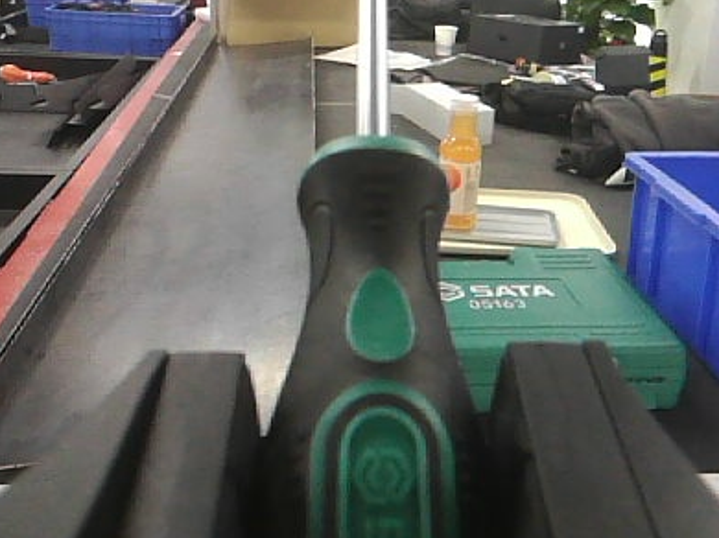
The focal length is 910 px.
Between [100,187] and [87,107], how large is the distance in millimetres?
808

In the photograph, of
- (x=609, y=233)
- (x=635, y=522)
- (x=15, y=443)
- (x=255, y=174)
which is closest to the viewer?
(x=635, y=522)

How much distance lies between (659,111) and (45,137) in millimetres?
1346

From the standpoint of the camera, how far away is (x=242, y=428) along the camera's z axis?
4.00 inches

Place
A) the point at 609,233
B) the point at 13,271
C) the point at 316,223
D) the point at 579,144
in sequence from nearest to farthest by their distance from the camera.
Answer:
1. the point at 316,223
2. the point at 13,271
3. the point at 609,233
4. the point at 579,144

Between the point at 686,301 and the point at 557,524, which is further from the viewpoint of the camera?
the point at 686,301

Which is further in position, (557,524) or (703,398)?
(703,398)

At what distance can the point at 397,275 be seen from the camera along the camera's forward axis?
0.388 feet

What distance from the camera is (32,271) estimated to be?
1.16 metres

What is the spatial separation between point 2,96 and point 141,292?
5.028ft

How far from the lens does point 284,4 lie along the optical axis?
2.65 meters

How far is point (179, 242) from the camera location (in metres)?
1.22

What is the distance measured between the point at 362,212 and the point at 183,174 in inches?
55.61

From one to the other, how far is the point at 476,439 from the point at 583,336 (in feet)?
2.71

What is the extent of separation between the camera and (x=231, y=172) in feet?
4.92

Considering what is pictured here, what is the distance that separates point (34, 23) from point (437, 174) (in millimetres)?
3502

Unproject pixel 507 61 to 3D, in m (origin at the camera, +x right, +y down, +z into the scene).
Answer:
(0.430, -0.599, 2.580)

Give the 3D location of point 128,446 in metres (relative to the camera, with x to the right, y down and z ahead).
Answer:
(-0.023, 0.018, 0.094)

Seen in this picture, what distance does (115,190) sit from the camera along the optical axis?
1348mm

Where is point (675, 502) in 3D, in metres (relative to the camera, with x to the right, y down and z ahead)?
(0.028, 0.021, 0.084)

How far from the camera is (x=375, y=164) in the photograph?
0.13 meters

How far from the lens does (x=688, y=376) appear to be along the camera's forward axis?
3.209 ft
